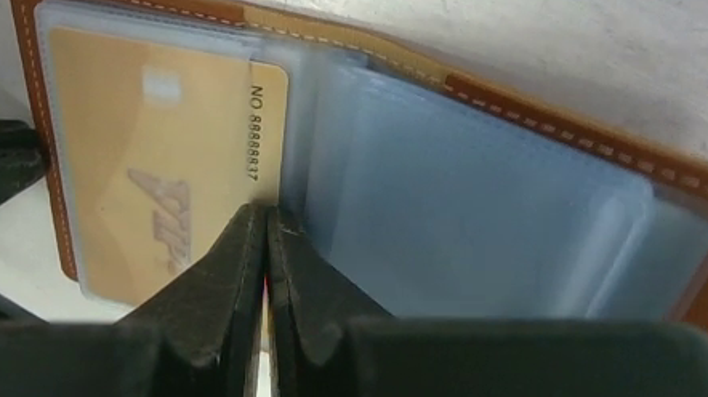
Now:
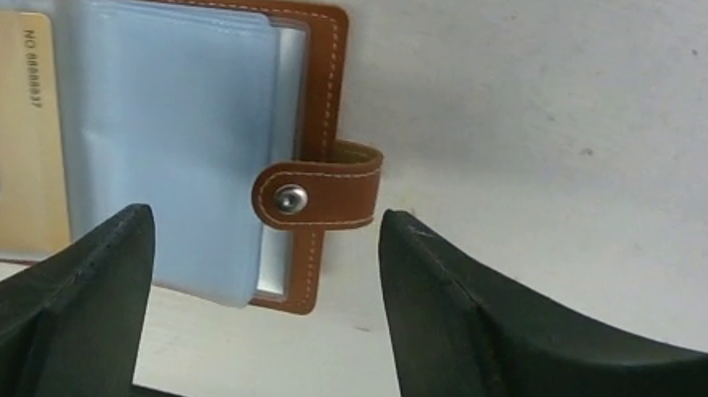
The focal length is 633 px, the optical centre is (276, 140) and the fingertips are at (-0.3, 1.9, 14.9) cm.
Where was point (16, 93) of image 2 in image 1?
[228, 159]
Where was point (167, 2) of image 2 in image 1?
[471, 104]
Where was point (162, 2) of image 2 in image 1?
[464, 102]
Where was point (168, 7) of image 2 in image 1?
[472, 113]
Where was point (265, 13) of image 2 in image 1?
[646, 174]
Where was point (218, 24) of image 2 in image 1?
[549, 160]
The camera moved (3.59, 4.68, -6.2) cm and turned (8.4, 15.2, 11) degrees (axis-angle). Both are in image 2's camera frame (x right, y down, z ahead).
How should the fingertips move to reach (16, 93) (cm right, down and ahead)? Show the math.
Same point in image 1: (228, 159)
Lens distortion: small
Without the rotation = (228, 159) rotated by (-8.4, -15.2, -11) degrees = (64, 283)
Shift in y = 283 - 93 = 190 px
Pixels from centre = 283 - 140 = 143 px
Depth = (focal length * move down - pixels from centre * move ahead) / shift = (633 * 4.68 - 143 * (-6.2)) / 190 = (2962.44 - (-886.6)) / 190 = 3849.04 / 190 = 20.3 cm
Right of the camera = (x - centre x) * depth / focal length = (16 - 276) * 20.3 / 633 = -8.3 cm
Down from the camera = (y - centre y) * depth / focal length = (93 - 140) * 20.3 / 633 = -1.5 cm
From the fingertips = (right, down, depth) - fingertips = (-8.3, -1.5, 20.3) - (-0.3, 1.9, 14.9) = (-8.0, -3.4, 5.4) cm
Would the fingertips close on that exact spot? no
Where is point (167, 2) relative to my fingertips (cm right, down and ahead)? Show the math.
Same point in image 1: (471, 104)
Lens distortion: small
Without the rotation = (471, 104) rotated by (-8.4, -15.2, -11) degrees = (297, 177)
Shift in y = 177 - 2 = 175 px
Pixels from centre = 177 - 140 = 37 px
Depth = (focal length * move down - pixels from centre * move ahead) / shift = (633 * 4.68 - 37 * (-6.2)) / 175 = (2962.44 - (-229.4)) / 175 = 3191.84 / 175 = 18.2 cm
Right of the camera = (x - centre x) * depth / focal length = (167 - 276) * 18.2 / 633 = -3.1 cm
Down from the camera = (y - centre y) * depth / focal length = (2 - 140) * 18.2 / 633 = -4.0 cm
From the fingertips = (right, down, depth) - fingertips = (-3.1, -4.0, 18.2) - (-0.3, 1.9, 14.9) = (-2.8, -5.9, 3.3) cm
Would the fingertips close on that exact spot? no
